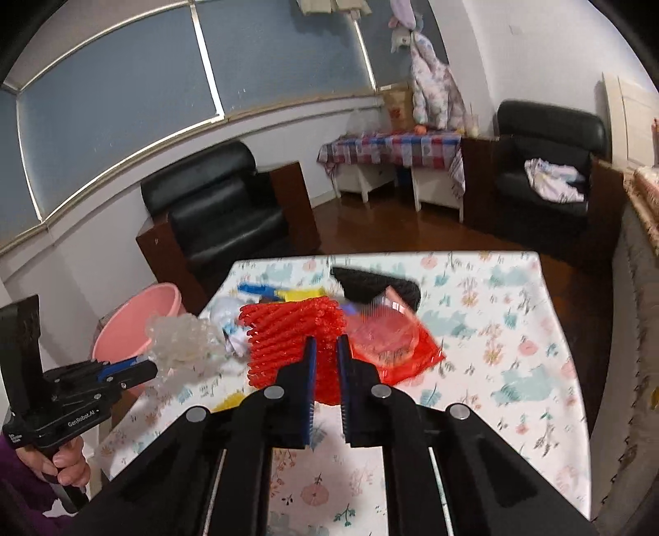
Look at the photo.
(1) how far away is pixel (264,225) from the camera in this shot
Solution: Estimated at 123.7 cm.
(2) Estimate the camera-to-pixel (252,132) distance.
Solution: I'd say 165.5 cm.
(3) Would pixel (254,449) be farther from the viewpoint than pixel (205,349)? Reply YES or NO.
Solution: NO.
